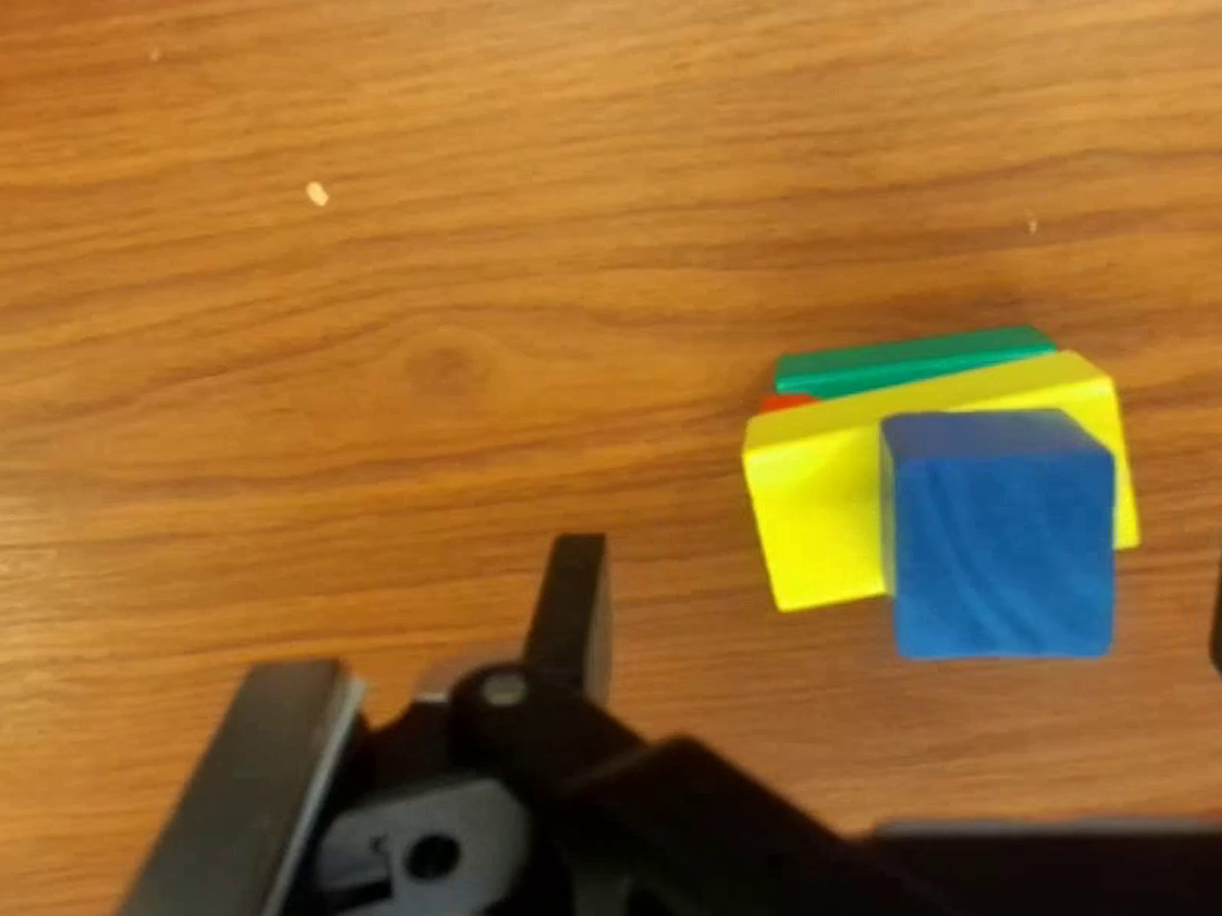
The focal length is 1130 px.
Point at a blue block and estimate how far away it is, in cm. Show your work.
Pixel: (992, 478)
Endpoints: (997, 411), (997, 655)
Apparent span = 655 − 411 = 244 px
True span ≈ 3.9 cm
Depth = focal length × true span / apparent span = 1130 × 3.9 / 244 = 18.1 cm
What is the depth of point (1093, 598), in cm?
17.1
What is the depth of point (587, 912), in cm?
9.7
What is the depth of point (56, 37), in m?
0.27
